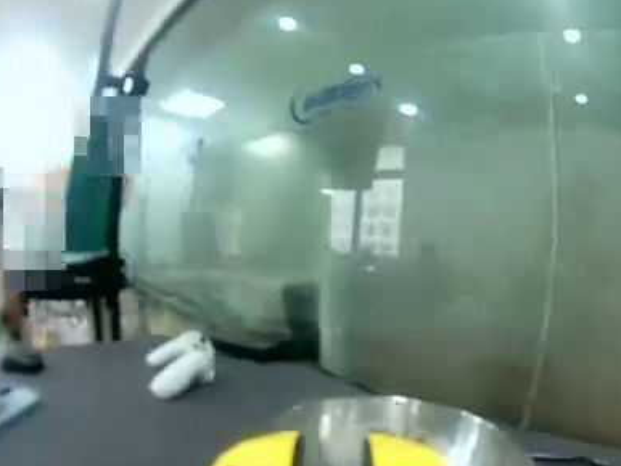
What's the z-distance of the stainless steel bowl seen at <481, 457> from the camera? About 0.176m from the camera.
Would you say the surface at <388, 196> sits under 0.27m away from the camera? nope
